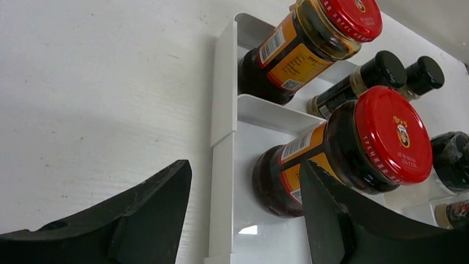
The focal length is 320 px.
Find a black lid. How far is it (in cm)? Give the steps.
Position in the image: (425, 74)
Edge pixels: (417, 59), (429, 90)
Size in pixels = √((429 - 417)² + (90 - 59)²) = 33 px
True size ≈ 3.7 cm
Depth = focal length × true size / size in pixels = 320 × 3.7 / 33 = 35.9 cm
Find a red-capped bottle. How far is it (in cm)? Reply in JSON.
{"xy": [372, 143], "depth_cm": 18.3}
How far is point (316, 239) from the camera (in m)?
0.109
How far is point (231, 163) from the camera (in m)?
0.243
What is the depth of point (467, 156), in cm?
28.5
